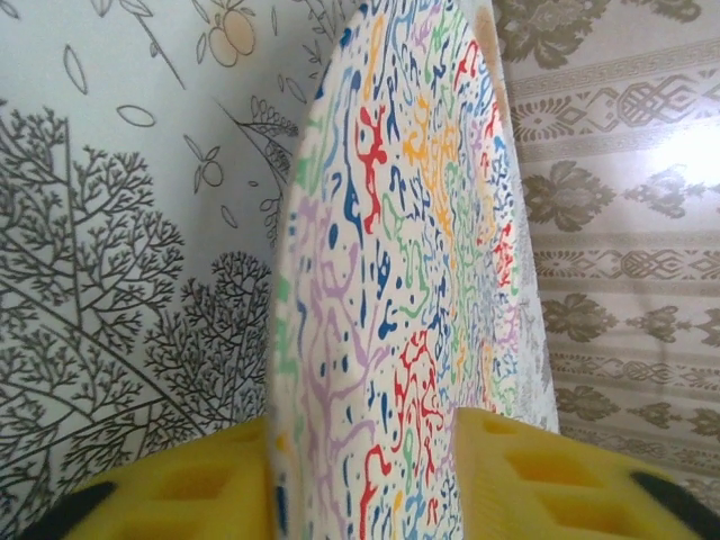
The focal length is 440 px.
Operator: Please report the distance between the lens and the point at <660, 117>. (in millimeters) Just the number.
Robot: 301
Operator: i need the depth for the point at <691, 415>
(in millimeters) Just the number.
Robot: 459
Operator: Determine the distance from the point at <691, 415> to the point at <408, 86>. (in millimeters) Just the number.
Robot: 503
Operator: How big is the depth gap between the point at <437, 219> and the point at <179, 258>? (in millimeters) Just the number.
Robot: 82
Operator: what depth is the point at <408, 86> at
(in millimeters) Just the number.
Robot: 149
